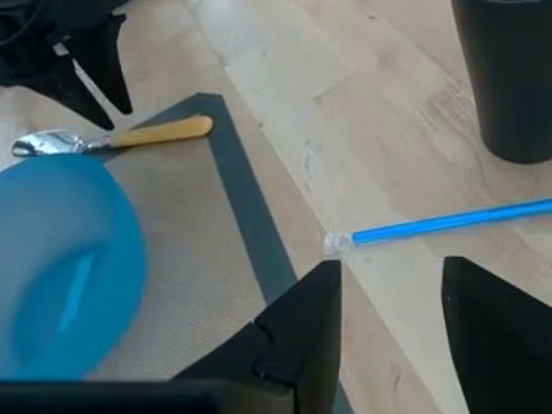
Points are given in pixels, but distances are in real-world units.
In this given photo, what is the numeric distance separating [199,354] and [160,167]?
16.9 cm

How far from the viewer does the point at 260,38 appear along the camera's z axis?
0.47m

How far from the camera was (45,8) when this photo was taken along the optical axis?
34.2 centimetres

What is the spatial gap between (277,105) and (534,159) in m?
0.21

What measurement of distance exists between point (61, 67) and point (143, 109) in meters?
0.11

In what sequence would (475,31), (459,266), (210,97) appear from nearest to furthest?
(459,266)
(475,31)
(210,97)

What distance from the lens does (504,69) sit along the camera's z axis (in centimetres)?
23.5

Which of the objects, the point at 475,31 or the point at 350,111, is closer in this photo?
the point at 475,31

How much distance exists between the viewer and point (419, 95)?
0.36 m

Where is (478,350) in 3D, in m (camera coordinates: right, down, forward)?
(0.034, 0.024, 0.081)

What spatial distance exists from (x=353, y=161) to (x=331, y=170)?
17 millimetres

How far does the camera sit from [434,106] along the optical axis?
1.147ft

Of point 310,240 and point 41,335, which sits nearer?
point 310,240

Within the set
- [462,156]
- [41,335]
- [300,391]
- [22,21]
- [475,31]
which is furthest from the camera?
[41,335]

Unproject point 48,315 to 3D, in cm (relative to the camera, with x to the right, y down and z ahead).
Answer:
(-16.0, 7.7, 38.4)

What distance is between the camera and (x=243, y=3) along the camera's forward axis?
514 millimetres

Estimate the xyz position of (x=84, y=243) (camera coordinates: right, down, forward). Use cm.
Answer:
(-14.2, 2.7, 40.0)

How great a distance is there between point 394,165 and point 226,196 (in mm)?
127

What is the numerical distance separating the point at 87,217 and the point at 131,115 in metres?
0.12

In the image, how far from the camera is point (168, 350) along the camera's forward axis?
1.087ft

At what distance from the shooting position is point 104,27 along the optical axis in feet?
1.26

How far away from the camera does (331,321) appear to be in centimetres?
8.1

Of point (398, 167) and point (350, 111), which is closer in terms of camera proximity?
point (398, 167)
